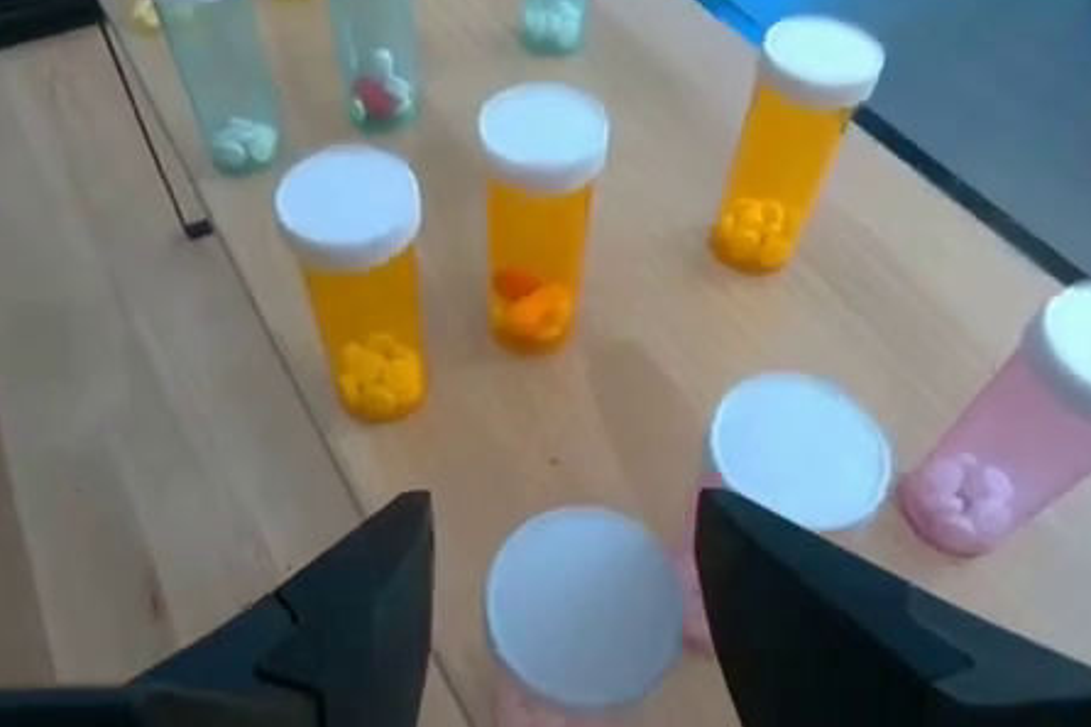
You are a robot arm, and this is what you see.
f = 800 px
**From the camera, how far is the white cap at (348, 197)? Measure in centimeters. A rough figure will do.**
15

